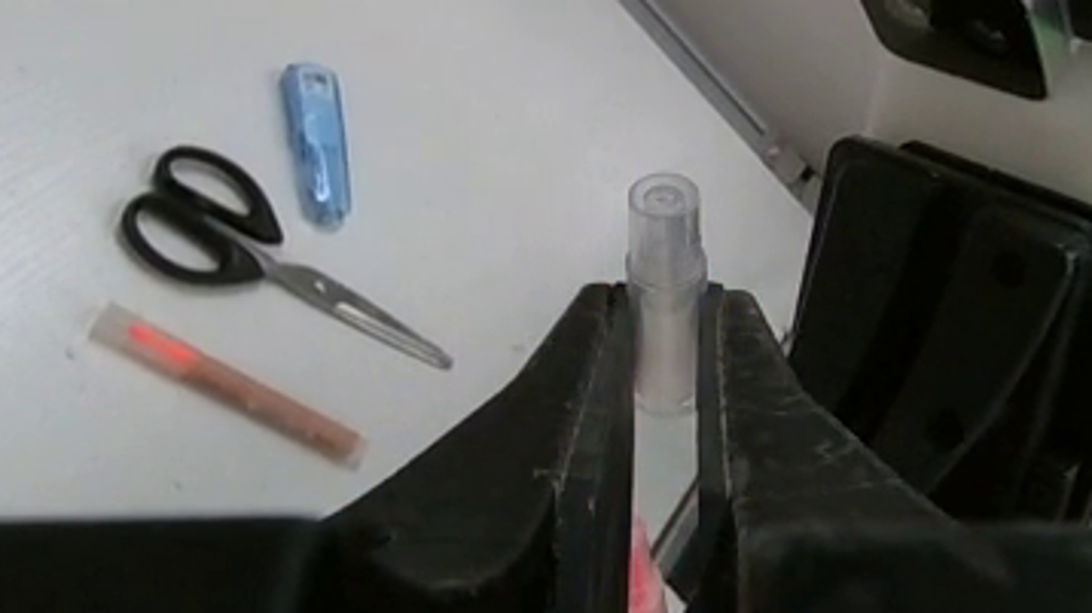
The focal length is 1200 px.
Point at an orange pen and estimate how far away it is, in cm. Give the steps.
Pixel: (120, 327)
Edges: (99, 319), (360, 451)
Apparent span = sqrt((360 - 99)^2 + (451 - 319)^2) = 292 px
True span ≈ 11.5 cm
Depth = focal length * true span / apparent span = 1200 * 11.5 / 292 = 47.3 cm
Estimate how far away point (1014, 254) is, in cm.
22.4
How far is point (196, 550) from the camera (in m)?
0.035
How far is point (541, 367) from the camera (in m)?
0.113
